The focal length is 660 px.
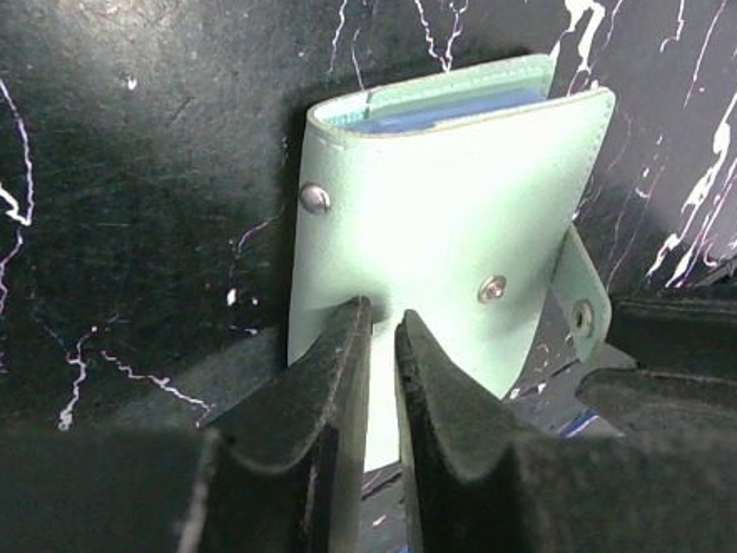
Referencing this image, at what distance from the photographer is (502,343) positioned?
189mm

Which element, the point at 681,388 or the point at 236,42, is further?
the point at 681,388

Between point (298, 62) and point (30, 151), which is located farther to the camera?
point (298, 62)

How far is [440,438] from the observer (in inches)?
2.96

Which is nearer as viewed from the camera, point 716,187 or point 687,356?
point 687,356

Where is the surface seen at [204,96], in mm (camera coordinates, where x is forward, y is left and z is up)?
(107, 27, 30)

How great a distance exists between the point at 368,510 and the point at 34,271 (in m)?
0.182

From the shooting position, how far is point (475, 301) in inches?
6.60

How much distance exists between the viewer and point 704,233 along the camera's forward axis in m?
0.339

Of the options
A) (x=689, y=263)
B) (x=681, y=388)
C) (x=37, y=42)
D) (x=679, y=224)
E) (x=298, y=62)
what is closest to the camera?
(x=37, y=42)

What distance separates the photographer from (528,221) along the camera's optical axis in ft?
0.524

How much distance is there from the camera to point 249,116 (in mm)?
115

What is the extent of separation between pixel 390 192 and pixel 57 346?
66mm

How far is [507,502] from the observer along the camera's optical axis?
1.48 inches

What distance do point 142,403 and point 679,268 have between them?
0.297 m

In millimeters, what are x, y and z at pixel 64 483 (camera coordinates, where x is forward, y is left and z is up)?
(34, 15, -10)

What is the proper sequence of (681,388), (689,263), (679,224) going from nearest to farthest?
(681,388), (679,224), (689,263)

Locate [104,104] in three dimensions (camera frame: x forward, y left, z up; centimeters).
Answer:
(9.7, 3.9, 2.6)

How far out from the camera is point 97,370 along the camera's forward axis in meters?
0.125

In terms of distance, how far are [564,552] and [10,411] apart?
0.114m

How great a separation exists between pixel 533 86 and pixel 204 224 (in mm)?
86

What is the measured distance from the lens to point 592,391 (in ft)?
0.504

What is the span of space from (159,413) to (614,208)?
17.7cm
